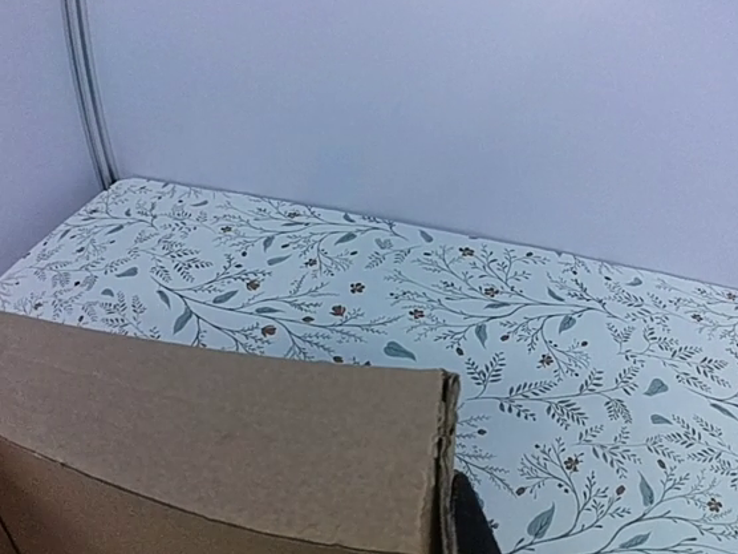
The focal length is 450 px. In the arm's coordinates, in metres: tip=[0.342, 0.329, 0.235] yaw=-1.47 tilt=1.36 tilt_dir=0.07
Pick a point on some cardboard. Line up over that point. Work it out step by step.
Cardboard: pixel (157, 460)
Where the gripper would land: (431, 493)
Gap right in the picture ≈ -0.052 m
Gap up in the picture ≈ -0.011 m (measured parallel to the ground, though from here the point appears above the landing spot)
Picture right, in the arm's axes = (cos(yaw), sin(yaw)) = (cos(-1.47), sin(-1.47)) = (0.101, -0.995)
Picture up, in the arm's axes = (-sin(yaw), cos(yaw)) = (0.995, 0.101)
Move = gap right × picture right + gap up × picture up = -0.052 × (0.101, -0.995) + (-0.011) × (0.995, 0.101) = (-0.016, 0.051) m
Goal = tip + move = (0.342, 0.329) + (-0.016, 0.051) = (0.326, 0.380) m
Length of the move = √((-0.016)² + 0.051²) = 0.053 m
Lined up to begin with (within 0.02 m)? 0.053 ≥ 0.02, so no
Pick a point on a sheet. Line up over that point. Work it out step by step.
Sheet: pixel (653, 420)
Where the gripper would land: (431, 493)
Gap right in the picture ≈ 0.233 m
Gap up in the picture ≈ 0.157 m
Picture right, in the arm's axes = (cos(yaw), sin(yaw)) = (cos(-1.47), sin(-1.47)) = (0.101, -0.995)
Picture up, in the arm's axes = (-sin(yaw), cos(yaw)) = (0.995, 0.101)
Move = gap right × picture right + gap up × picture up = 0.233 × (0.101, -0.995) + 0.157 × (0.995, 0.101) = (0.180, -0.216) m
Goal = tip + move = (0.342, 0.329) + (0.180, -0.216) = (0.522, 0.113) m
Length of the move = √(0.180² + (-0.216)²) = 0.281 m
Lined up to begin with (within 0.02 m)? 0.281 ≥ 0.02, so no
